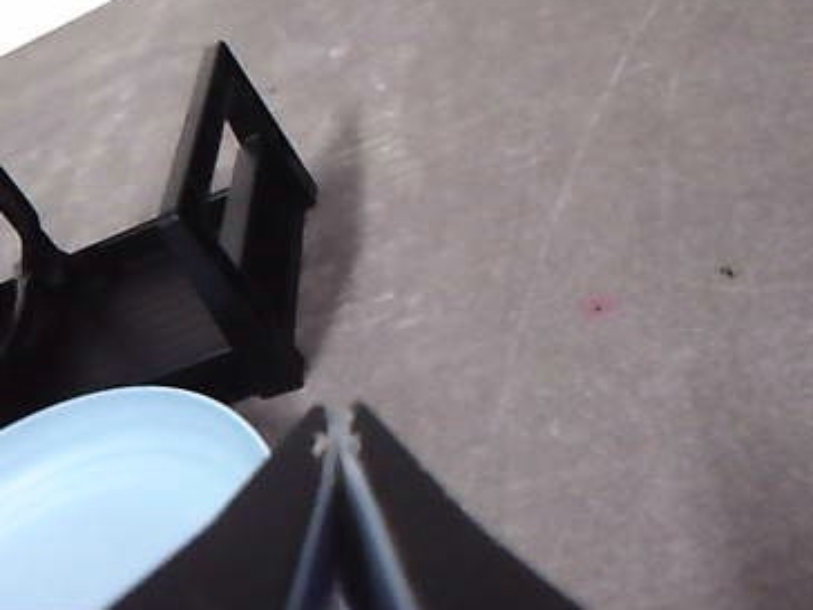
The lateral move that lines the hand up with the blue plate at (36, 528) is 10 cm to the left.
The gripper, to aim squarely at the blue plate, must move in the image down.
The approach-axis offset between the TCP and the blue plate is 16 cm.
